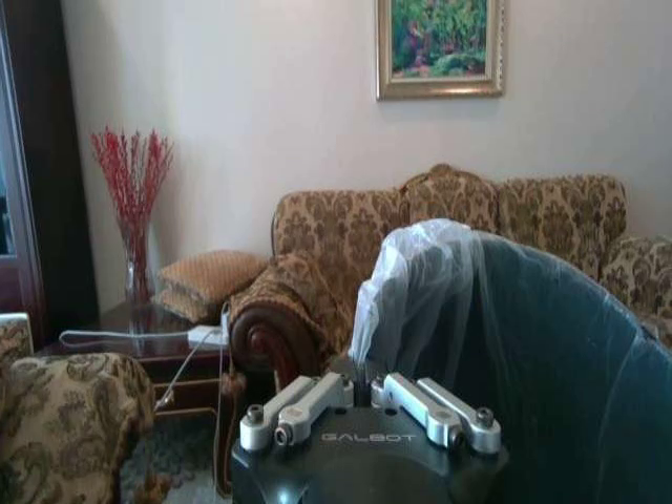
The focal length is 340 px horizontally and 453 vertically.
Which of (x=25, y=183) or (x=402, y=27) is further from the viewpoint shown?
(x=402, y=27)

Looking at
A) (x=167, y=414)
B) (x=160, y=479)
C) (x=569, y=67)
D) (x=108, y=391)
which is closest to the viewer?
(x=108, y=391)

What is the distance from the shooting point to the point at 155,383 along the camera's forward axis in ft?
4.453

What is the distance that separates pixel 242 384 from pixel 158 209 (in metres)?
1.251

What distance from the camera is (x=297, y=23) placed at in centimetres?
210.4

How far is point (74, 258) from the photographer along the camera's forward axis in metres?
1.950

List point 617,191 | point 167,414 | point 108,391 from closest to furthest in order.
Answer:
point 108,391, point 167,414, point 617,191

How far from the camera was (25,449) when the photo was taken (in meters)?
0.726

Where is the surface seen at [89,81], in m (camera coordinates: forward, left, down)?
(2.042, 1.508, -0.776)

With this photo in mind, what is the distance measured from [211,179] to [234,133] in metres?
0.258

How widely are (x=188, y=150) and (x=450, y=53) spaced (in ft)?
5.692

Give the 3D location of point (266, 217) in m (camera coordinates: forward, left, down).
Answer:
(2.188, 0.473, -0.171)

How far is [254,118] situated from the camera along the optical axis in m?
2.135

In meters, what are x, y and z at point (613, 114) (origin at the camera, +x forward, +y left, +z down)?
(2.301, -1.867, -0.705)

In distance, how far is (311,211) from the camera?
190.6cm

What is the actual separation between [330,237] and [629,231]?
7.023 ft

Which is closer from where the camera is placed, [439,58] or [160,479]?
[160,479]

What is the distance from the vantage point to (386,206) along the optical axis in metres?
1.959

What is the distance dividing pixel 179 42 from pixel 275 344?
5.302 feet

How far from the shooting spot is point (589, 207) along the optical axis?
2.001 m

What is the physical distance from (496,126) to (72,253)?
8.768 feet

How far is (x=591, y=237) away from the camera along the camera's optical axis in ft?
6.521

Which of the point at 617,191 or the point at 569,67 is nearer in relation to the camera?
the point at 617,191
